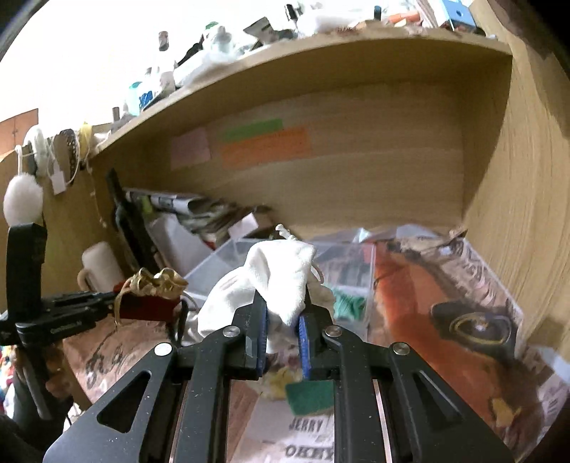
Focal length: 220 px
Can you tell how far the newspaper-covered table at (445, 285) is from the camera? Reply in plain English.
In camera coordinates, the newspaper-covered table at (445, 285) has a depth of 27.6 cm.
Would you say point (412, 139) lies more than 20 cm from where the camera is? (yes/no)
Yes
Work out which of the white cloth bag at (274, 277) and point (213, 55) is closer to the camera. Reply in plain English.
Between point (213, 55) and the white cloth bag at (274, 277), the nearer to the camera turns out to be the white cloth bag at (274, 277).
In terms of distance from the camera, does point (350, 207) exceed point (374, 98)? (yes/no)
Yes
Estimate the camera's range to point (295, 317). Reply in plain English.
The range from the camera to point (295, 317) is 9.0 cm.
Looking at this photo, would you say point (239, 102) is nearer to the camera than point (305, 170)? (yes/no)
Yes
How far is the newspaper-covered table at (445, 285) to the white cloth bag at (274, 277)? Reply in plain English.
A string stretched from the newspaper-covered table at (445, 285) to the white cloth bag at (274, 277) would measure 32.5 cm.
